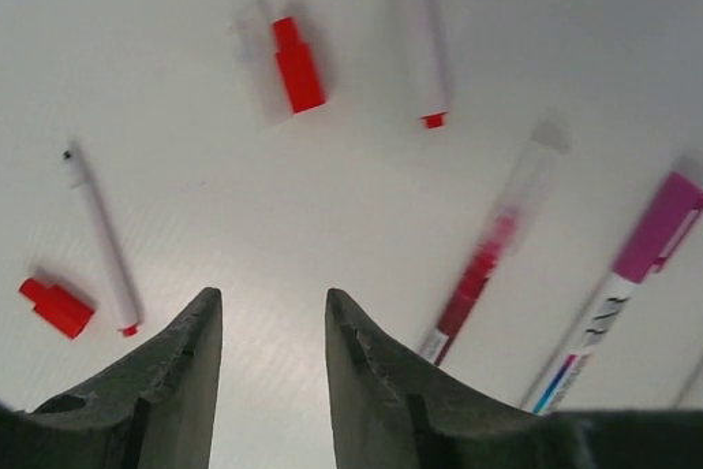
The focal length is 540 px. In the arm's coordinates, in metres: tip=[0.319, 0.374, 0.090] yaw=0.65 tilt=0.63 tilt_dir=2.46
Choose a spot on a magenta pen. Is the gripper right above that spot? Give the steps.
Magenta pen: pixel (631, 276)
Spot straight below the gripper: (304, 225)
Offset right in the image ≈ 0.125 m
Offset up in the image ≈ -0.012 m
Image right, in the arm's axes = (cos(yaw), sin(yaw)) = (cos(0.65), sin(0.65)) = (0.796, 0.605)
Image up, in the arm's axes = (-sin(yaw), cos(yaw)) = (-0.605, 0.796)
Move = offset right × image right + offset up × image up = 0.125 × (0.796, 0.605) + (-0.012) × (-0.605, 0.796) = (0.107, 0.066) m
Target = tip + move = (0.319, 0.374) + (0.107, 0.066) = (0.426, 0.440) m
Length of the move = √(0.107² + 0.066²) = 0.126 m
Lined up (within 0.02 m)? 0.126 ≥ 0.02, so no
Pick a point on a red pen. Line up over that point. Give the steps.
Red pen: pixel (481, 274)
Spot straight below the gripper: (304, 225)
Offset right in the image ≈ 0.071 m
Offset up in the image ≈ -0.016 m
Image right, in the arm's axes = (cos(yaw), sin(yaw)) = (cos(0.65), sin(0.65)) = (0.796, 0.605)
Image up, in the arm's axes = (-sin(yaw), cos(yaw)) = (-0.605, 0.796)
Move = offset right × image right + offset up × image up = 0.071 × (0.796, 0.605) + (-0.016) × (-0.605, 0.796) = (0.066, 0.030) m
Target = tip + move = (0.319, 0.374) + (0.066, 0.030) = (0.385, 0.404) m
Length of the move = √(0.066² + 0.030²) = 0.072 m
Already lined up (within 0.02 m)? 0.072 ≥ 0.02, so no
